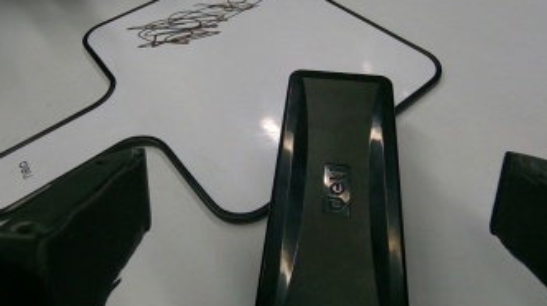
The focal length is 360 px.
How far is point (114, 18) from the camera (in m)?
0.277
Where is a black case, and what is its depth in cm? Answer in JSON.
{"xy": [333, 282], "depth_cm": 11.7}
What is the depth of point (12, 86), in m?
0.237
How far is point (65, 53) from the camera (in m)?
0.254
